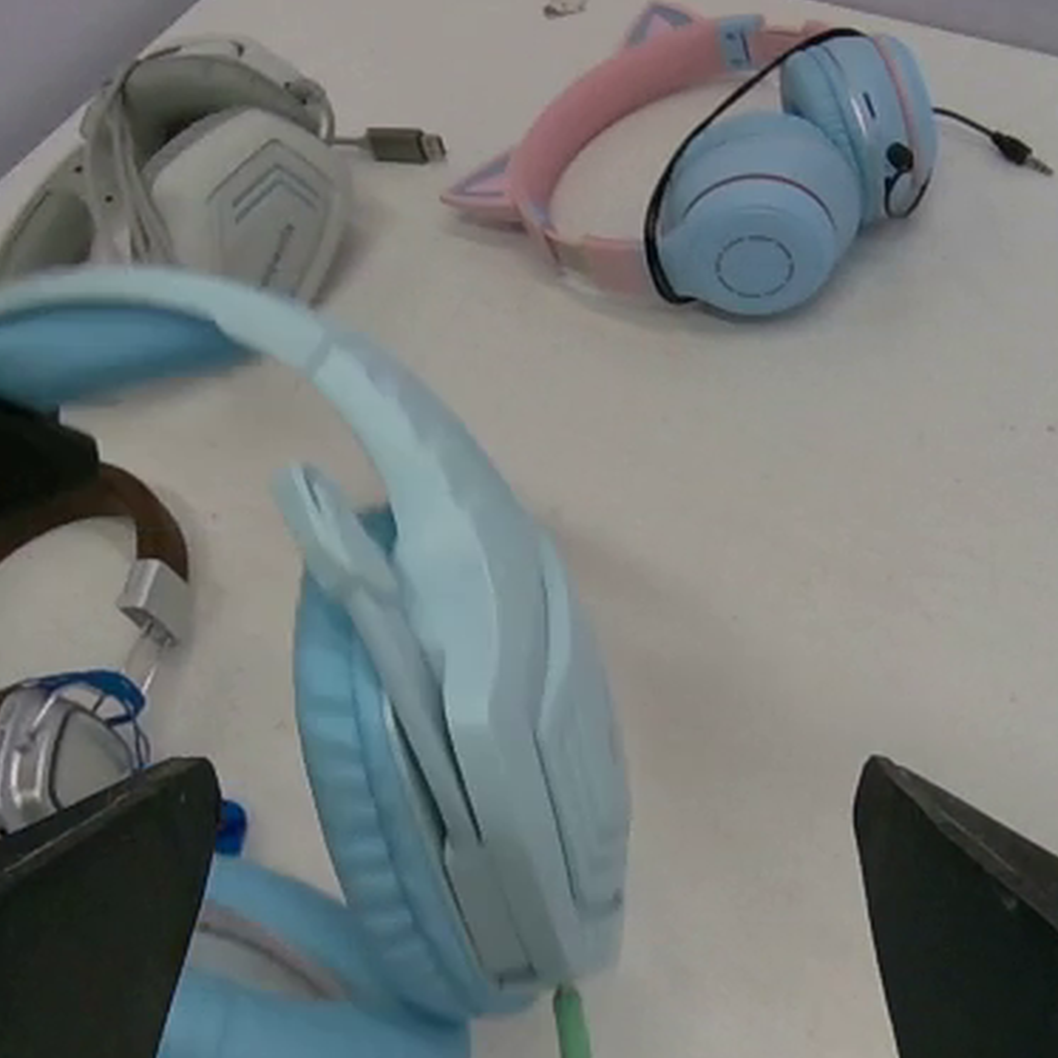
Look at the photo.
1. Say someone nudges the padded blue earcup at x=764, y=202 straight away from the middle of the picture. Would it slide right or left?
right
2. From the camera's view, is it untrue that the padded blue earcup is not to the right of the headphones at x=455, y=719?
yes
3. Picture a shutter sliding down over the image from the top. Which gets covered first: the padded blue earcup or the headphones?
the padded blue earcup
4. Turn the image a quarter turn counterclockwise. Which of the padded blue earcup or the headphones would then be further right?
the headphones
